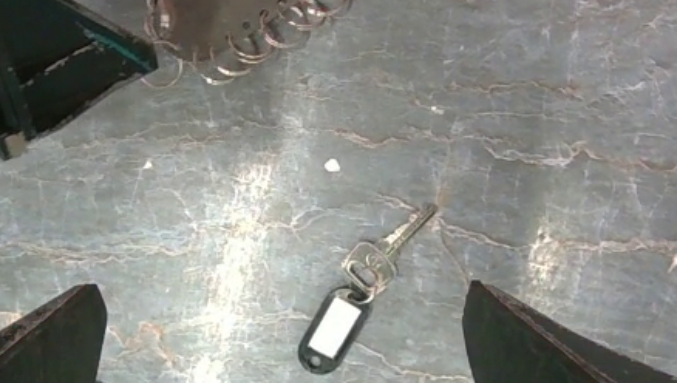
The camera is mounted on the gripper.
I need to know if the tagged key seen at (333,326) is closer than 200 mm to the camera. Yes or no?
no
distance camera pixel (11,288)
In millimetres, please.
Around 366 mm.
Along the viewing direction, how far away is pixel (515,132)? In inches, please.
Depth: 12 in.
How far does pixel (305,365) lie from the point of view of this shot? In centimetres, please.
The depth is 33 cm.
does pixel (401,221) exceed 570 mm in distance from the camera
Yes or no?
no
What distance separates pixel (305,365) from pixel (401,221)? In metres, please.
Roughly 0.09 m in a straight line.
